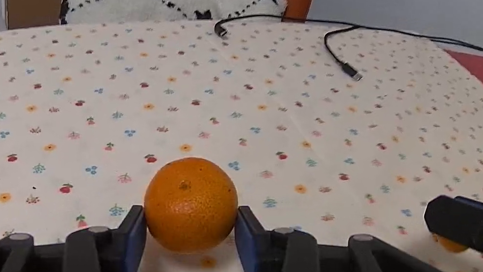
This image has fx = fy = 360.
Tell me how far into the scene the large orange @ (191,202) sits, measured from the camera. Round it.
I'd say 14 cm.
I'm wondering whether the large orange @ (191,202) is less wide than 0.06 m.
Yes
